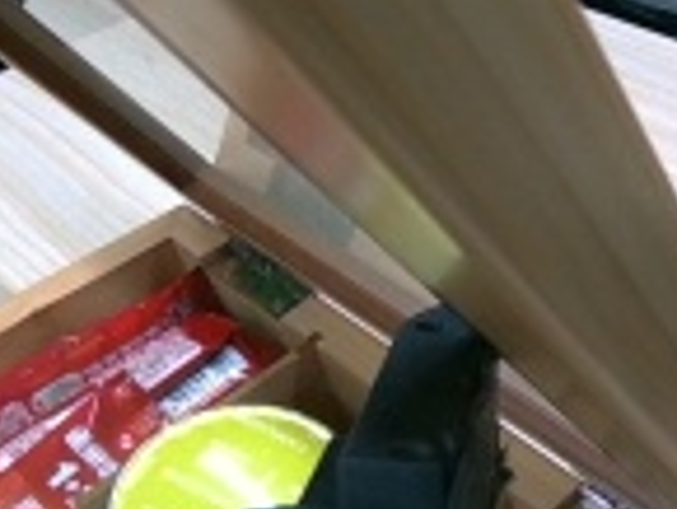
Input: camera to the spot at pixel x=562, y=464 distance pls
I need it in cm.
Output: Roughly 21.5 centimeters
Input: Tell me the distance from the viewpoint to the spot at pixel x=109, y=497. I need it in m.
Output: Roughly 0.243 meters
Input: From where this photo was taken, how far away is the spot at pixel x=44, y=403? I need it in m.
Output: Roughly 0.276 meters
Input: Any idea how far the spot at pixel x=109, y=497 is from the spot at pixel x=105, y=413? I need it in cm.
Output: Roughly 2.2 centimeters
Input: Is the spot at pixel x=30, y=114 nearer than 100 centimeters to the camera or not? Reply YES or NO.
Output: YES
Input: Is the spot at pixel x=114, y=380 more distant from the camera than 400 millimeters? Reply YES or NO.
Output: NO
